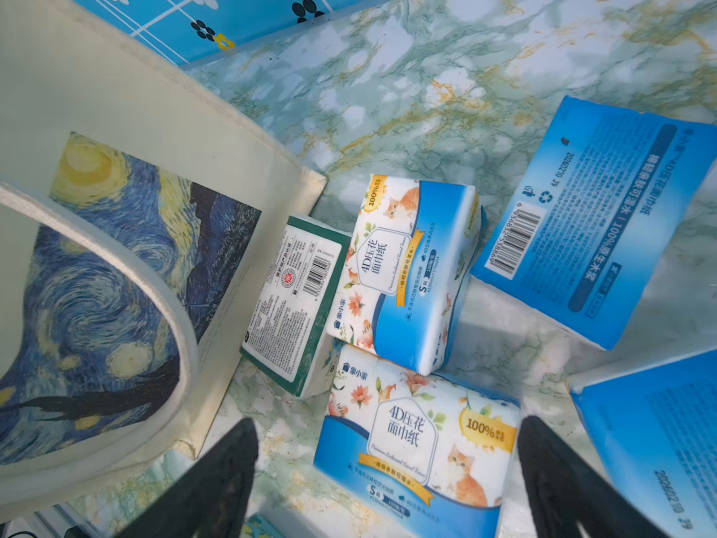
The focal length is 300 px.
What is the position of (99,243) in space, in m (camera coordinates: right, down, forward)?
(-0.140, -0.013, 0.175)

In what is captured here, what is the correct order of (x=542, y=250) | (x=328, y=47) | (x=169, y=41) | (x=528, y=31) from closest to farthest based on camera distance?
1. (x=542, y=250)
2. (x=528, y=31)
3. (x=328, y=47)
4. (x=169, y=41)

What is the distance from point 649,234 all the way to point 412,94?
25.9 centimetres

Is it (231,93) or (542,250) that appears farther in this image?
(231,93)

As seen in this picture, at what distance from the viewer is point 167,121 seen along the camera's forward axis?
0.222 m

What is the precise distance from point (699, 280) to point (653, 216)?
84mm

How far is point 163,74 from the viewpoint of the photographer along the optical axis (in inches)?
8.20

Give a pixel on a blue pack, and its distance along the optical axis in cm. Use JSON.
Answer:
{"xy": [593, 219], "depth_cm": 17.0}

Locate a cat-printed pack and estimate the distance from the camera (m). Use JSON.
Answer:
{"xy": [418, 443], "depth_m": 0.197}

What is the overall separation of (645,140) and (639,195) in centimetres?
3.2

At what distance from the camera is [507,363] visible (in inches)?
9.33

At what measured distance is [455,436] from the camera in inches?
7.38

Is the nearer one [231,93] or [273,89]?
[273,89]

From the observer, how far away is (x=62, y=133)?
18.7 cm

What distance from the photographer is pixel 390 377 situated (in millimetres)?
216

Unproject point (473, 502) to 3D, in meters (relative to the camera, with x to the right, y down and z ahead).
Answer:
(0.069, 0.130, 0.177)

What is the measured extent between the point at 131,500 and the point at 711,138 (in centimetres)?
66.1

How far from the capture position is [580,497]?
63mm

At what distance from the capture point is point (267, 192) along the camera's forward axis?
310 mm
